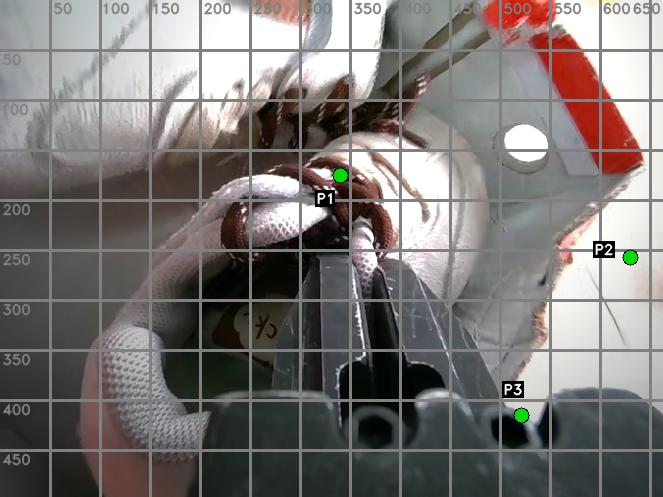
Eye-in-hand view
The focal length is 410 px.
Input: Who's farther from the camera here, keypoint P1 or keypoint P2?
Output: Keypoint P2
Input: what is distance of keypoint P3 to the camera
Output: ~2.0 inches
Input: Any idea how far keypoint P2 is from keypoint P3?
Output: ~8.8 inches
